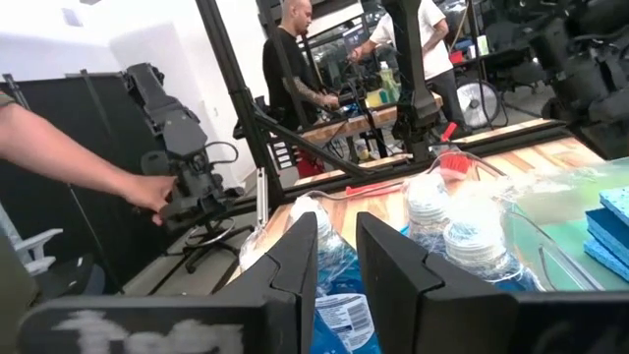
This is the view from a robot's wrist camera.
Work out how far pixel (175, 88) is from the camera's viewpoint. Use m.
3.65 meters.
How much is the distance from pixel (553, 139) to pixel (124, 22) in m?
4.16 meters.
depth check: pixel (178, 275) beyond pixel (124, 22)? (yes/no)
No.
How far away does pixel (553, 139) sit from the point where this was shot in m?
0.66 meters.
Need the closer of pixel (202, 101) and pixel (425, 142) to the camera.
Pixel (425, 142).
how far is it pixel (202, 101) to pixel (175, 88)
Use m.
0.34 meters.
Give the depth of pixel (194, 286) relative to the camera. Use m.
2.34 meters.
